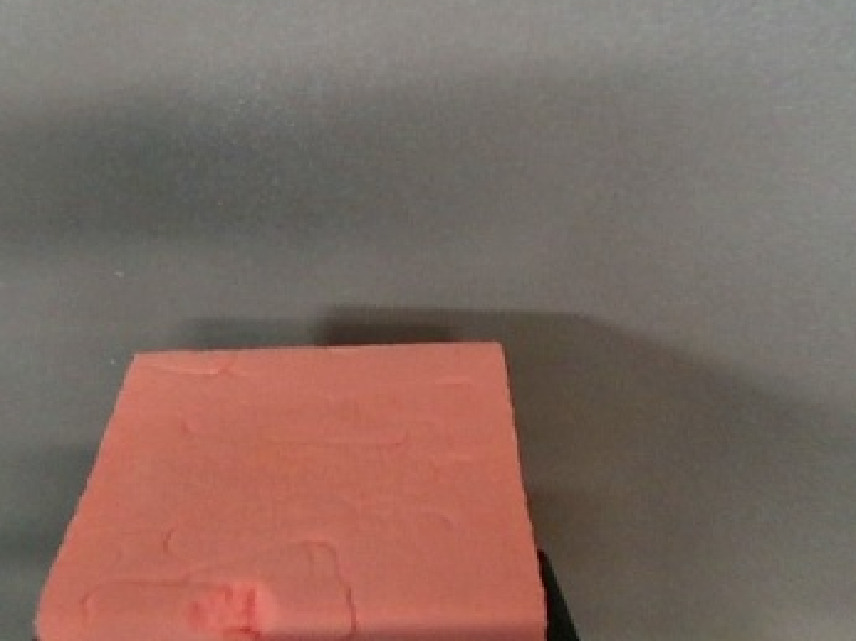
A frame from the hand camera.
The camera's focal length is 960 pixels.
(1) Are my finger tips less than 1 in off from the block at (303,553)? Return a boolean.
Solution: False
